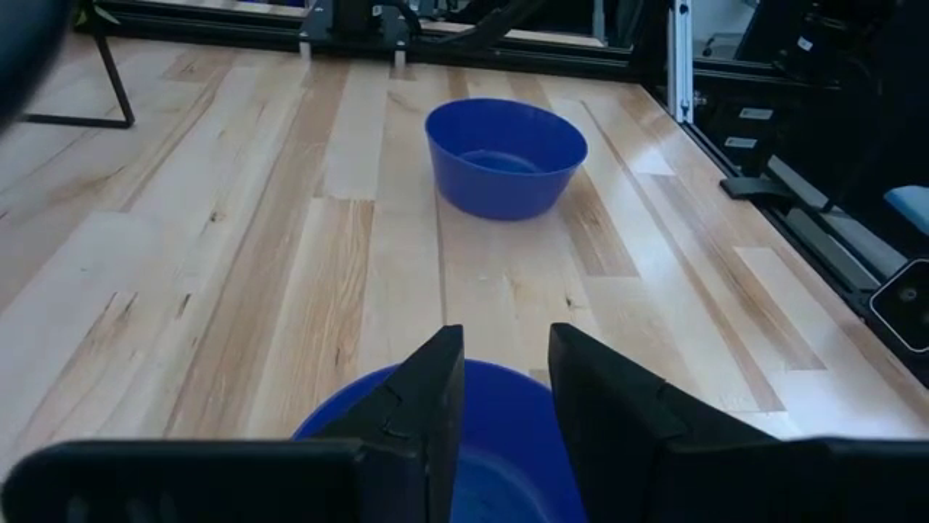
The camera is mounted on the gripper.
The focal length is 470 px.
(1) For a two-finger grasp, how wide is the blue bowl at pixel (508, 150)?
Solution: 4.3in
